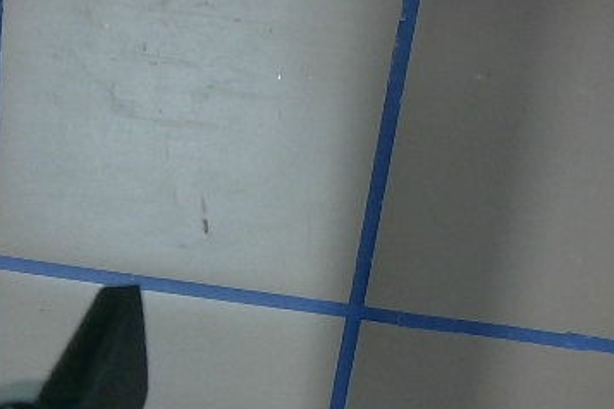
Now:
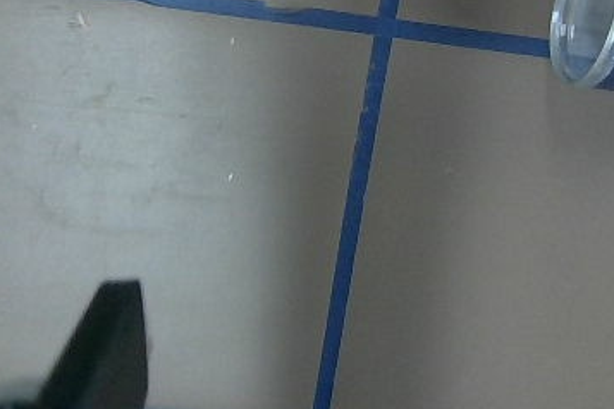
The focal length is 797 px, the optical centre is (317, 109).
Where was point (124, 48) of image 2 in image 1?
out of view
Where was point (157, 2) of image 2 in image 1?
out of view
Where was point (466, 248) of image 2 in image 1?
[493, 148]
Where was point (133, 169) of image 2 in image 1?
[192, 66]
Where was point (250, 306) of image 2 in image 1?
[294, 195]
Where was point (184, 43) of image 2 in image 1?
out of view
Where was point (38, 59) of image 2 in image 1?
out of view
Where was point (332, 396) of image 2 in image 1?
[367, 280]
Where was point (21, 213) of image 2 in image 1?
[94, 104]
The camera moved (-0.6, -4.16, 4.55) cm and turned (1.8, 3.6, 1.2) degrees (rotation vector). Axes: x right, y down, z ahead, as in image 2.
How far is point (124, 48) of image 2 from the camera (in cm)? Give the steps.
Same point in image 1: out of view, so can't triangulate
Estimated depth ≈ 42.2 cm
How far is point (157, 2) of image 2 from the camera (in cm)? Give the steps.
Same point in image 1: out of view, so can't triangulate
Estimated depth ≈ 41.8 cm
